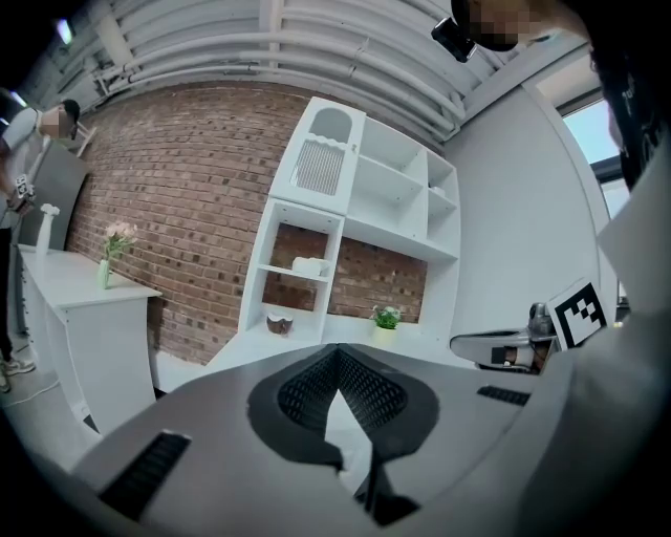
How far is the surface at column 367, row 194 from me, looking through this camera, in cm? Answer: 88cm.
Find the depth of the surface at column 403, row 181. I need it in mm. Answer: 726mm.
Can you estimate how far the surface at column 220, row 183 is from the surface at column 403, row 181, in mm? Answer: 1016mm.
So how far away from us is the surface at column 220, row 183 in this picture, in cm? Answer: 73cm.
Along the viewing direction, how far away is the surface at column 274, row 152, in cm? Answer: 82cm.
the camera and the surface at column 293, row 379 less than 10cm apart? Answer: Yep.
